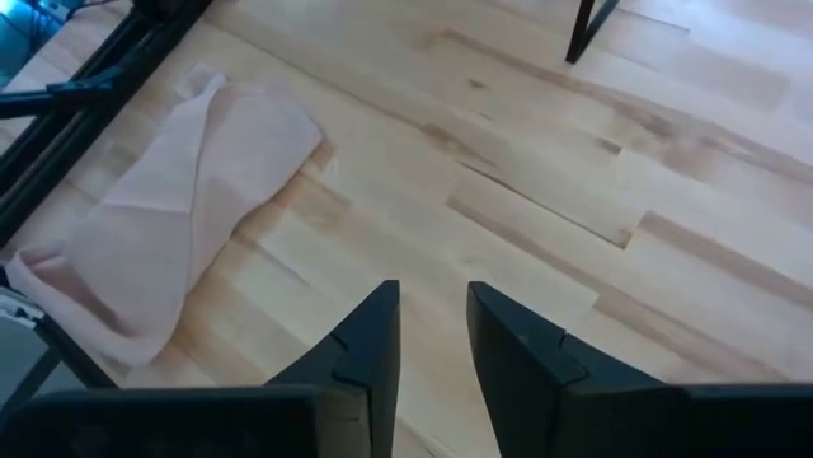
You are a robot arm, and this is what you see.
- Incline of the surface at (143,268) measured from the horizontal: 32°
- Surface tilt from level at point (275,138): 16°
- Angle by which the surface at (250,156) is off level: 44°
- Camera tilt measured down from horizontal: 70°
